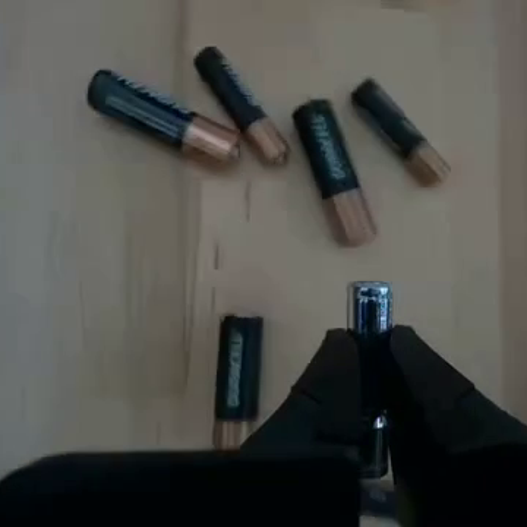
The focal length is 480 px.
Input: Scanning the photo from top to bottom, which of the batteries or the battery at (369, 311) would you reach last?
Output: The battery.
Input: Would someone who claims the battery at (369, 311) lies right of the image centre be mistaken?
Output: No.
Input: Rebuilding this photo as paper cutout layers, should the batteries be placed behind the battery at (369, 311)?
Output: Yes.
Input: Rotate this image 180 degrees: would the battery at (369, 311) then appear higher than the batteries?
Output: Yes.
